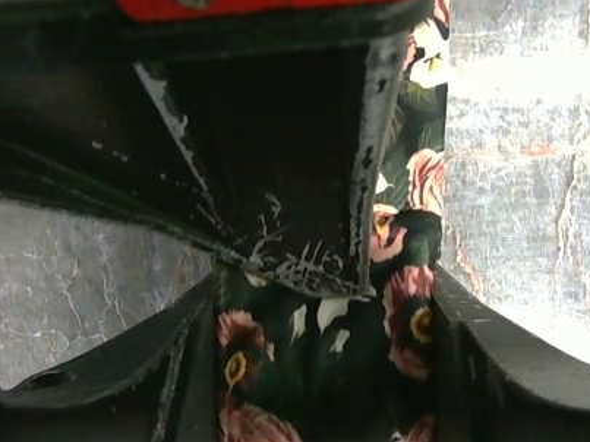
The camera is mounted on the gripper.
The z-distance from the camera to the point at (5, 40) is 3.8 cm.
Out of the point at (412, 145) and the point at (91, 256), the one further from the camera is the point at (91, 256).
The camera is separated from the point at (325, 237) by 9.6 cm.
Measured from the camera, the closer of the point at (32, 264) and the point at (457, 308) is the point at (457, 308).
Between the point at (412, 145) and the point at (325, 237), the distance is 2.7 cm.
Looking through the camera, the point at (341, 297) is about 10.9 cm away.
